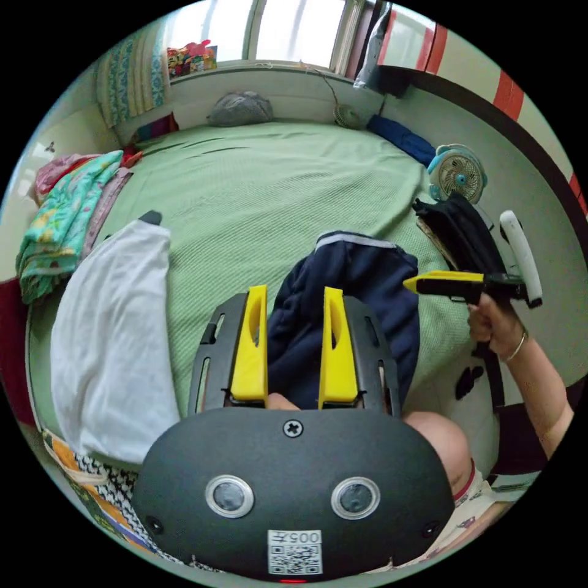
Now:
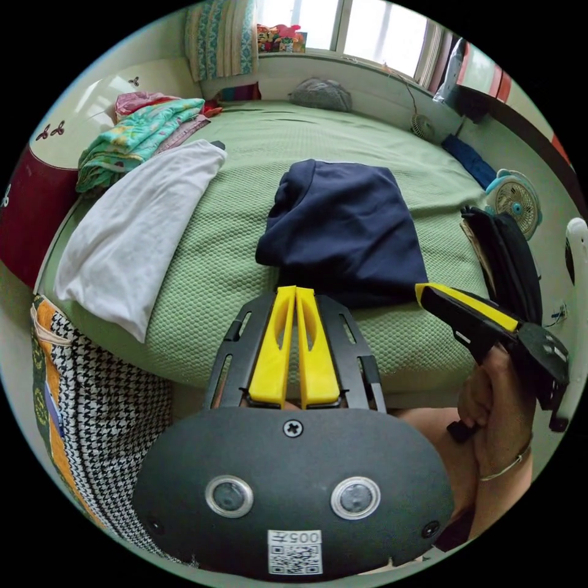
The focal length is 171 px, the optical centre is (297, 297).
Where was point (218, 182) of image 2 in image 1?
[174, 269]
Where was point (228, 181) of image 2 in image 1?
[183, 266]
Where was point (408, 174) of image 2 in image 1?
[356, 185]
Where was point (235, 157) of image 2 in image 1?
[178, 224]
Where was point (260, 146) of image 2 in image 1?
[199, 201]
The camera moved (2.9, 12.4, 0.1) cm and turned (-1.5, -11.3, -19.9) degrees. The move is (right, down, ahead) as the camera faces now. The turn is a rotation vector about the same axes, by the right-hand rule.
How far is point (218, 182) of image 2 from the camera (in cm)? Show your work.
In image 1: (174, 269)
Lens distortion: too large to triangulate
Depth by eye: about 29.6 cm
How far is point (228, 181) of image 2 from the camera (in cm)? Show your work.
In image 1: (183, 266)
Lens distortion: too large to triangulate
Depth by eye: about 29.4 cm
